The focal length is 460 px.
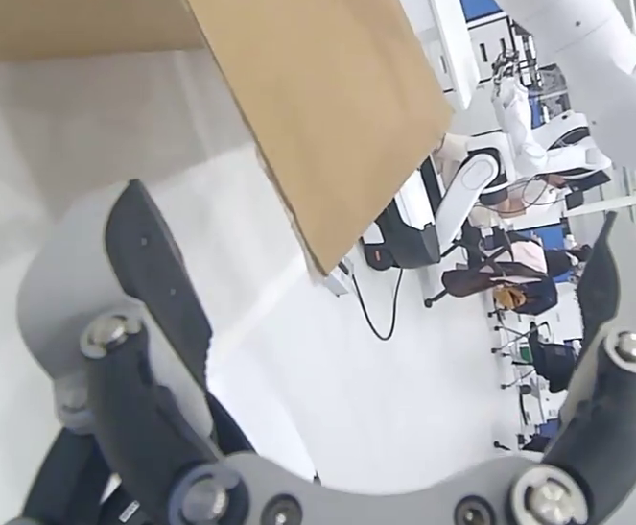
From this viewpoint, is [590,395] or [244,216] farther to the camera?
[244,216]

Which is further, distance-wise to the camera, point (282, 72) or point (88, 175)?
point (88, 175)

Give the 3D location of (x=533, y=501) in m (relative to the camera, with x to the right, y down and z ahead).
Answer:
(0.027, 0.031, 0.059)

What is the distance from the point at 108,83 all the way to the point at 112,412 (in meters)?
0.290

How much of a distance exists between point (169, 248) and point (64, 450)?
43 mm

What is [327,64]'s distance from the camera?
19.8 cm

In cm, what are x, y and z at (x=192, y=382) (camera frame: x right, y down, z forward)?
(-2.4, 2.2, 9.4)

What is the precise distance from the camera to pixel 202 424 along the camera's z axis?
0.302 ft

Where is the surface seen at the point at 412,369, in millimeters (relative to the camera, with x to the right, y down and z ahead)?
(544, 618, 2702)

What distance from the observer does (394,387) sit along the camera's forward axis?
8.088 feet

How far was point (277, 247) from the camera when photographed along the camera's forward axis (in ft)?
1.606

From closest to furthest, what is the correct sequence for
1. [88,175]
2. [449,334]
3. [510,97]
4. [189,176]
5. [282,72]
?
[282,72]
[88,175]
[189,176]
[510,97]
[449,334]

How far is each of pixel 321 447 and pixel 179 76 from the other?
1695mm

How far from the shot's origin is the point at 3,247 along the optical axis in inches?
9.51

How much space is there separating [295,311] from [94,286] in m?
1.691

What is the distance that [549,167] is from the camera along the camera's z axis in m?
1.678

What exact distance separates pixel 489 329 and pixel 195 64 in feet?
15.487

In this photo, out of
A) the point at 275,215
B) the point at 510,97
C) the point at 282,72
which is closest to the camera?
the point at 282,72

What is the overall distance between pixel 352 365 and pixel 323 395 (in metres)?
0.266

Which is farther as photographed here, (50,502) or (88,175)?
(88,175)

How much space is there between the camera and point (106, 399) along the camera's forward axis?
0.261 feet

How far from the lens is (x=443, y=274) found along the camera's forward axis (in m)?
2.871

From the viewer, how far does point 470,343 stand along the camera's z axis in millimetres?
3915
